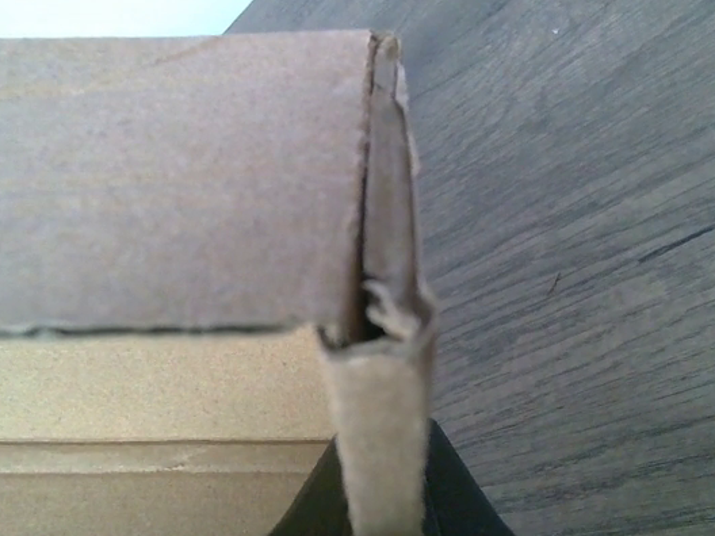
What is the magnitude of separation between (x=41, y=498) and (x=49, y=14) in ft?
1.754

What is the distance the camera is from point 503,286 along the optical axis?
208 millimetres

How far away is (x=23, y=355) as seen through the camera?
110 millimetres

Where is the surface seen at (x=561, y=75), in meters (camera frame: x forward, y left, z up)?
(0.220, -0.087, 0.083)

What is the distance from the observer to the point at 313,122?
7.2cm

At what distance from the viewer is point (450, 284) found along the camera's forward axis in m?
0.226

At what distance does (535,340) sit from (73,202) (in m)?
0.164

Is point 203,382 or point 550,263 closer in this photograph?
point 203,382

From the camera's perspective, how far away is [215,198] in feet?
0.207

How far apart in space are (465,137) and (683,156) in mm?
99

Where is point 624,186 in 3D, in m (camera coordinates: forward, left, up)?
(0.185, -0.096, 0.030)

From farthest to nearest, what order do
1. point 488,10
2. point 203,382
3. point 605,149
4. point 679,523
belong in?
point 488,10 → point 605,149 → point 679,523 → point 203,382

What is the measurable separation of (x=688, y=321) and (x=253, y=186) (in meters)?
0.150

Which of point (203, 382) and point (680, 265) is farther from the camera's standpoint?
point (680, 265)

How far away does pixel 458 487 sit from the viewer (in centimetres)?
6.7

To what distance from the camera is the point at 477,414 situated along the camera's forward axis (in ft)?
0.650

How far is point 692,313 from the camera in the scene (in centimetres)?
15.7
